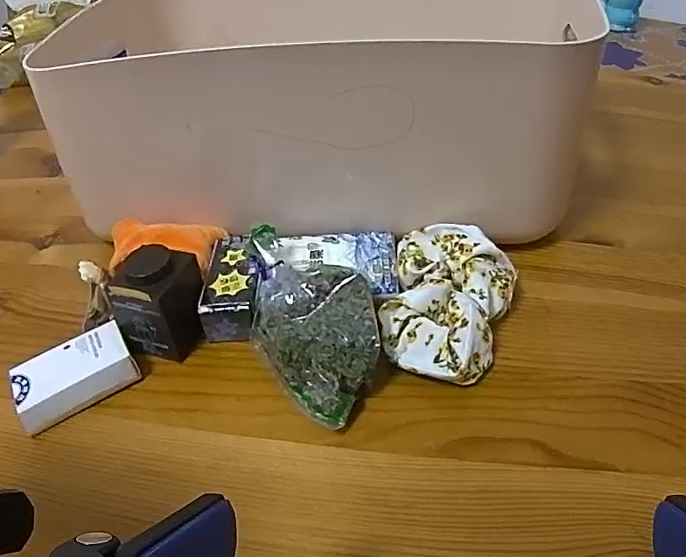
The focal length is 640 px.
[request] For this image, determine the depth of the white box at (73,376). Answer in cm. Tell me briefly.
[reply] Maybe 27.4 centimeters.
[request] Distance from the black box at (157,300) to the dark starred box at (230,291) in cm? Tell me briefly.
[reply] approx 3.6 centimeters
[request] What is the direct line distance between the white box at (73,376) and the floral scrunchie at (452,305) in cm? Tell me briefly.
[reply] About 17.1 centimeters.
[request] Find the depth of the floral scrunchie at (452,305). Answer in cm. Answer in a sentence.
[reply] The floral scrunchie at (452,305) sits about 27.8 centimeters away.
[request] i need the depth for the dark starred box at (230,291)
Answer in cm. Tell me briefly.
[reply] Maybe 29.4 centimeters.
[request] The black box at (157,300) vs point (81,55): is the first one farther from the camera? Return a boolean.
[reply] False
[request] Tell me the distance between point (117,212) and point (81,55). Answer in cm. Tell me briefly.
[reply] About 11.6 centimeters apart.
